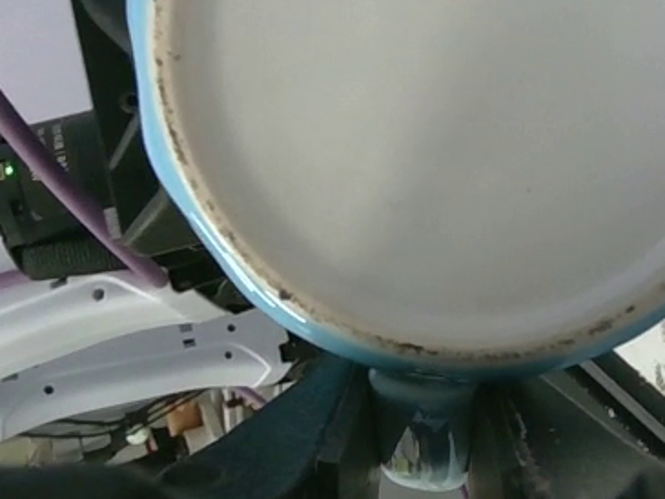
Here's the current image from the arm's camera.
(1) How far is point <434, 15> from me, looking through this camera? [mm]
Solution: 94
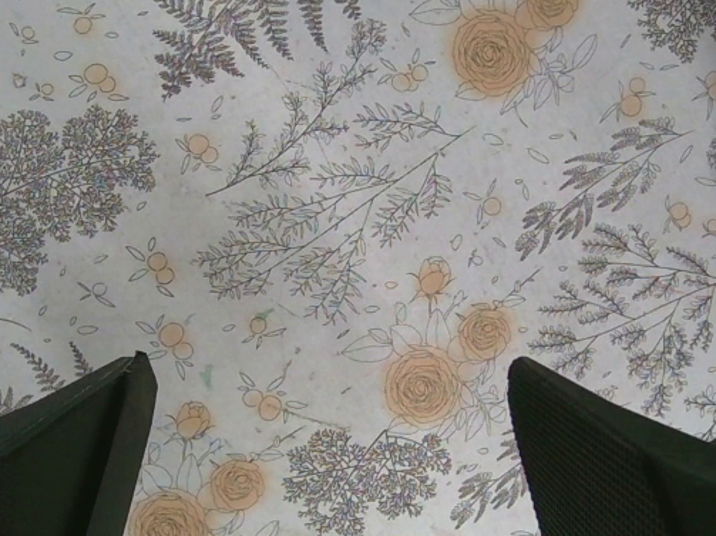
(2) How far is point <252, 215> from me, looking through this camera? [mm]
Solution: 303
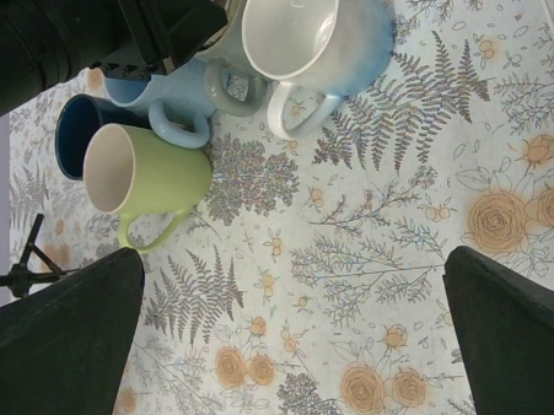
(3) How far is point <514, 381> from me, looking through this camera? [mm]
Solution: 103
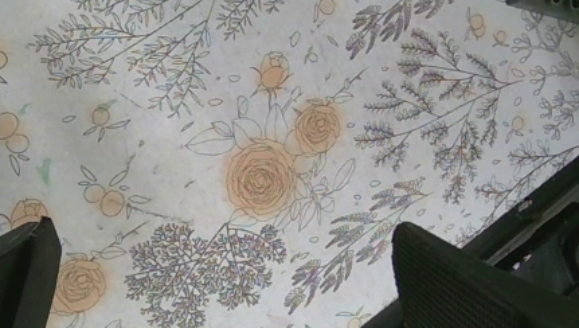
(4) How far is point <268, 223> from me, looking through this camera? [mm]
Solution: 308
